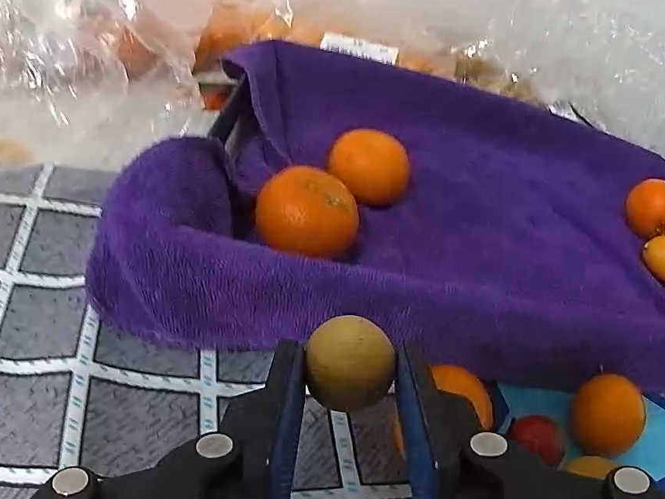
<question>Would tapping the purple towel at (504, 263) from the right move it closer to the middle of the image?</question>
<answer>yes</answer>
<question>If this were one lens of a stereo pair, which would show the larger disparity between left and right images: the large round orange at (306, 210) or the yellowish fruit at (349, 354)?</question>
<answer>the yellowish fruit</answer>
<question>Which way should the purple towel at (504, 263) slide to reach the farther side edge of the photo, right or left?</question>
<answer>left</answer>
